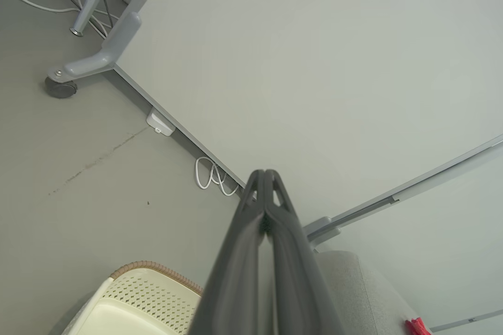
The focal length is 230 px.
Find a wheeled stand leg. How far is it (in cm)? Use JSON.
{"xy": [60, 87], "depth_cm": 55.0}
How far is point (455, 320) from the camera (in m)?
1.31
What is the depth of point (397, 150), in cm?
77.3
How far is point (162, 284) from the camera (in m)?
0.41
